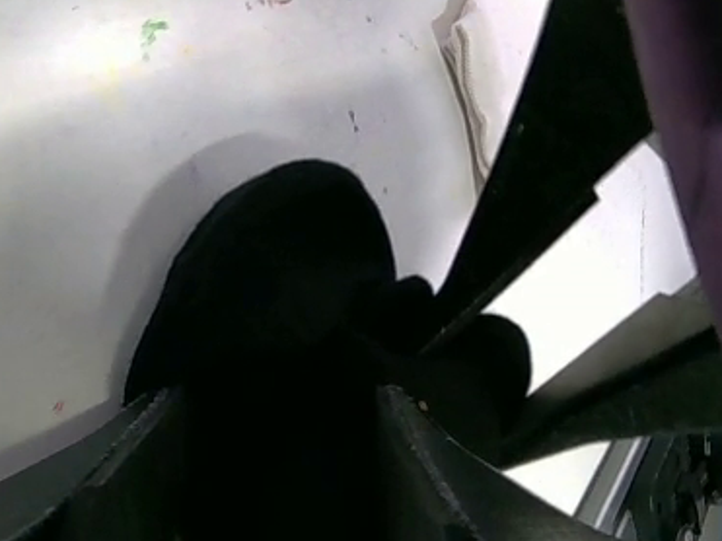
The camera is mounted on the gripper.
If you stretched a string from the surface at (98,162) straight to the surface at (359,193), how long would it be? approx. 62 mm
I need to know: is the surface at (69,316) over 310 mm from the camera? no
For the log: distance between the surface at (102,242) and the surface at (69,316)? approx. 16 mm
